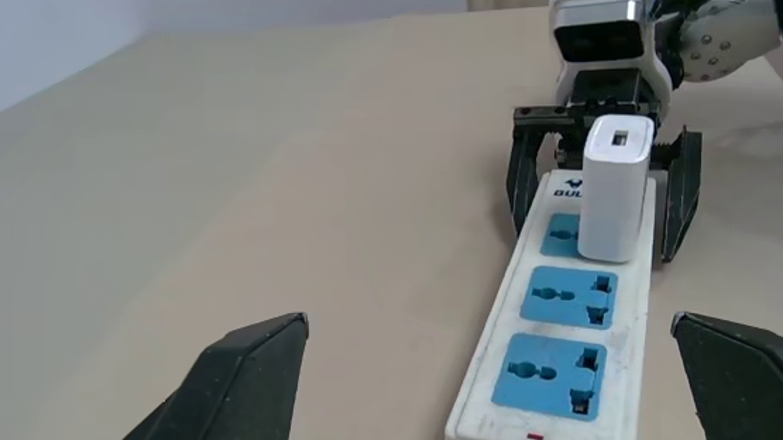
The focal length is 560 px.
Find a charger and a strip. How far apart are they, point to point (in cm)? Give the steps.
Charger: at (617, 184), depth ≈ 20.9 cm
Strip: at (563, 402), depth ≈ 18.2 cm
Gap in the image plane ≈ 8.1 cm
Depth gap = 20.9 − 18.2 = 2.7 cm
Total distance = √(gap in the image plane² + depth gap²) = √(8.1² + 2.7²) = 8.5 cm
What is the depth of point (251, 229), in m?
0.358
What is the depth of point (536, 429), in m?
0.177
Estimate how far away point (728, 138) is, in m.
0.366
